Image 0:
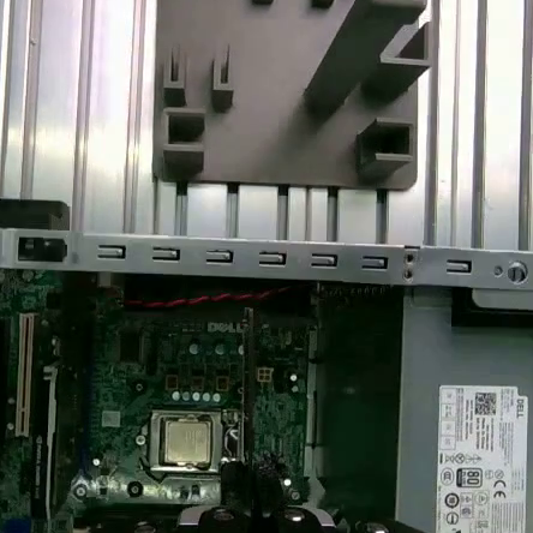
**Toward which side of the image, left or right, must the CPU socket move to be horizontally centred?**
right

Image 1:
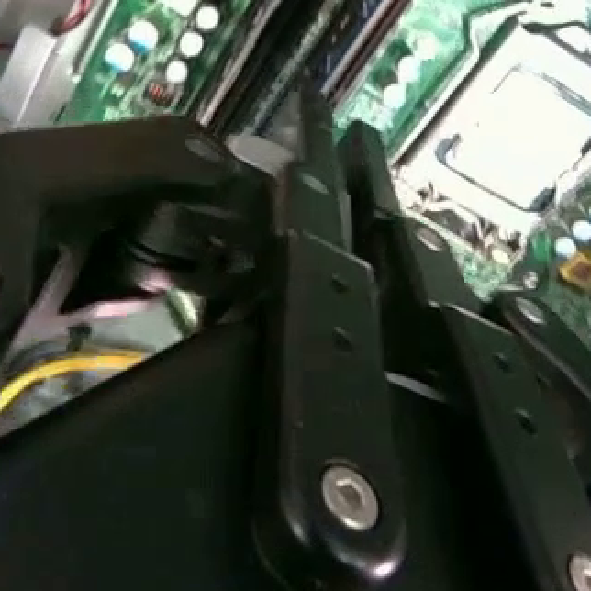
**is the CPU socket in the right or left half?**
right

